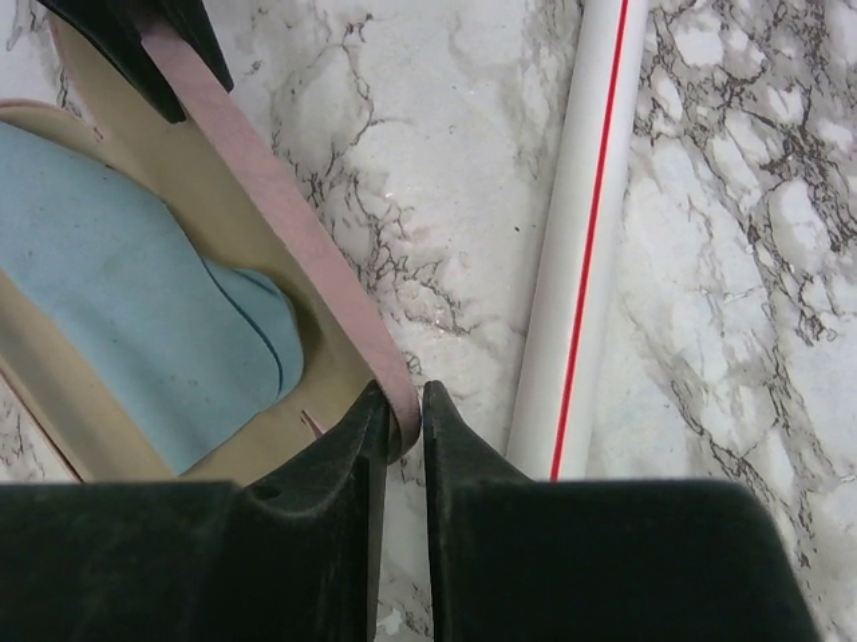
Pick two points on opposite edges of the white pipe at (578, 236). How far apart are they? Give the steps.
True size ≈ 2.4 cm
Opposite edges: (545, 231), (616, 243)
Size in pixels = √((616 − 545)² + (243 − 231)²) = 72 px
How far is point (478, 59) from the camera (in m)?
0.22
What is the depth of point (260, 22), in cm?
22.5
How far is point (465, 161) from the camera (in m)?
0.21
